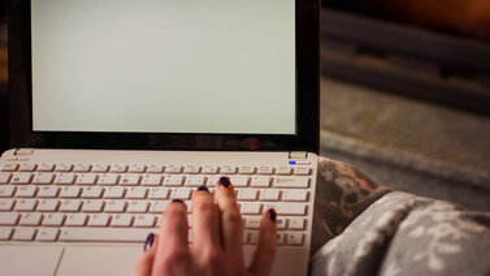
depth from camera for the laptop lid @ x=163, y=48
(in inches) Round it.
About 36 inches.
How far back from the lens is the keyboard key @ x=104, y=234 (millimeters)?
808 millimeters or so.
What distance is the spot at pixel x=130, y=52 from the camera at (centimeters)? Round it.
Around 90 centimeters.
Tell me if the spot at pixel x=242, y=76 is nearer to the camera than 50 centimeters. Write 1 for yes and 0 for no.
0
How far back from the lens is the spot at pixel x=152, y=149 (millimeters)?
It's roughly 894 millimeters from the lens.
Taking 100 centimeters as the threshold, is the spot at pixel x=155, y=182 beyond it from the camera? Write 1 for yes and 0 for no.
0
